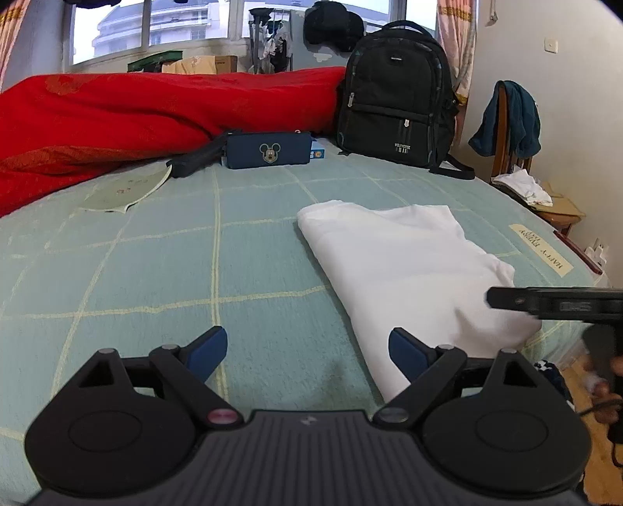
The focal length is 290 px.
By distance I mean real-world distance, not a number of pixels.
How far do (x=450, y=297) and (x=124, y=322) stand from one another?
32.5 cm

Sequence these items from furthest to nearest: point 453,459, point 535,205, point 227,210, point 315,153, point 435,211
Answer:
1. point 535,205
2. point 315,153
3. point 227,210
4. point 435,211
5. point 453,459

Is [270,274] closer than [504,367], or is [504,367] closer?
[504,367]

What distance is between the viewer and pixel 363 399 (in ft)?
0.648

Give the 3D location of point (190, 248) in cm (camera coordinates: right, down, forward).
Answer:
(-14.7, -1.8, 34.4)

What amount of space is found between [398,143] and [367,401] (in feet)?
2.305

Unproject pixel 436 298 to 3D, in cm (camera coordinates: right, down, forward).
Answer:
(12.7, 3.5, 26.8)

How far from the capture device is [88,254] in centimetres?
32.2

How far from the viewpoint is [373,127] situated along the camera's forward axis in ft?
2.382

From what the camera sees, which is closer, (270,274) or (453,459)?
(453,459)

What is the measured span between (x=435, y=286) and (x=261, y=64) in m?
2.036

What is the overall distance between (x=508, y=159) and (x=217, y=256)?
1401 millimetres

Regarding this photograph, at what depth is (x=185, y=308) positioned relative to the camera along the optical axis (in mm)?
261

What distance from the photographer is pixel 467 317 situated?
251 mm

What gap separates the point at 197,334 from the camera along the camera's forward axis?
23.6cm

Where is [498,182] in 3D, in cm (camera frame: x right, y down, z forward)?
(85.3, -36.2, 106.0)

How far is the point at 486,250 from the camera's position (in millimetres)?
387

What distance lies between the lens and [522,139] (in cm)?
99.4

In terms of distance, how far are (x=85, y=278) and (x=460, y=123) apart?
88.81 inches

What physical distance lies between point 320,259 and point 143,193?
0.411m

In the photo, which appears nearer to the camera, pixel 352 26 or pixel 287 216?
pixel 287 216

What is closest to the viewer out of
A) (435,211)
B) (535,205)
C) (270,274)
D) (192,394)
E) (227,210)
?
(192,394)

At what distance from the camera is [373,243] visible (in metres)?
0.327
